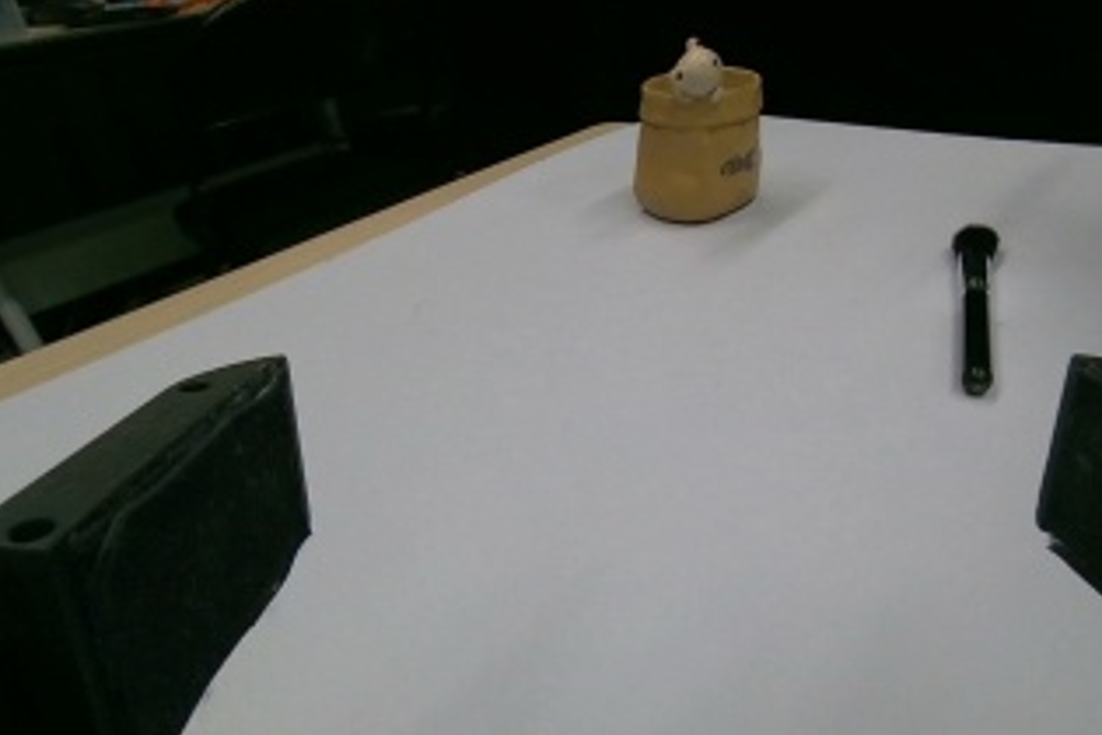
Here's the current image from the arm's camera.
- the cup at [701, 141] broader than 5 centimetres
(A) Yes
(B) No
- (A)
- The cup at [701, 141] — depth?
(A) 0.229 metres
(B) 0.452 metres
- (B)
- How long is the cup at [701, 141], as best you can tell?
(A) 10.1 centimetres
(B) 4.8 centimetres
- (A)
